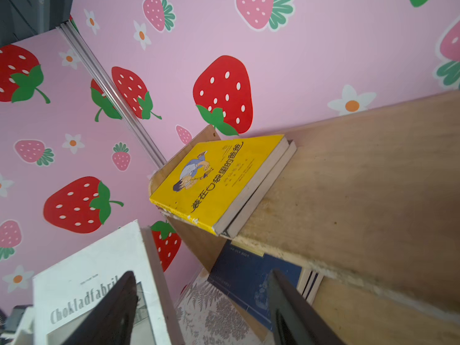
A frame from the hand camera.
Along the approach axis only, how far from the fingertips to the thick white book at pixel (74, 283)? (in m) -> Roughly 0.14 metres.
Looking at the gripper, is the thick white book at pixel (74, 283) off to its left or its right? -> Left.
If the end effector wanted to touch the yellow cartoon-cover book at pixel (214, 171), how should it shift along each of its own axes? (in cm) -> Right by 2 centimetres, then down by 5 centimetres, then forward by 20 centimetres.
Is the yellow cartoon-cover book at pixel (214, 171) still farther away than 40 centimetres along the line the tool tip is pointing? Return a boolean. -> False
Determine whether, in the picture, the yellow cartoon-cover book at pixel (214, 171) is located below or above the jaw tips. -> Above.
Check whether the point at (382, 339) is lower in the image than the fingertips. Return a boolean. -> True.
